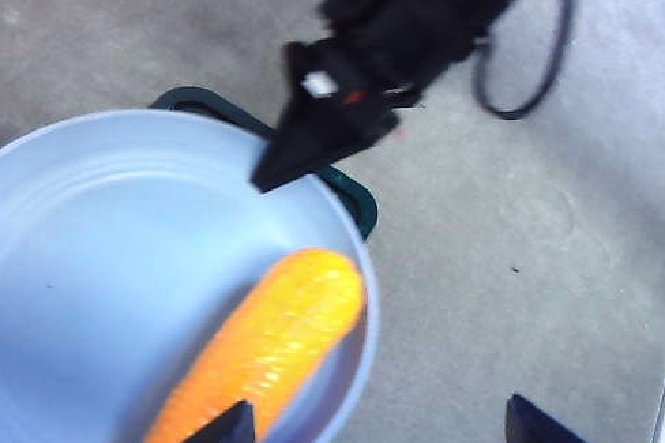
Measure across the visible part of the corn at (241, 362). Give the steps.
True size ~ 4.8 cm
Edges: (212, 338), (289, 401)
Size in the image = sqrt((289 - 212)**2 + (401 - 338)**2) = 99 px
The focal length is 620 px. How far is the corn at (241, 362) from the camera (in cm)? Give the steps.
Depth = focal length * true size / size in the image = 620 * 4.8 / 99 = 30.1 cm
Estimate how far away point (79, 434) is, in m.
0.289
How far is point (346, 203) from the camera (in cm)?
41.9
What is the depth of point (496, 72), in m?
0.535
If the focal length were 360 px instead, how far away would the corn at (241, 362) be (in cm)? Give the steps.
Depth = focal length * true size / size in the image = 360 * 4.8 / 99 = 17.5 cm
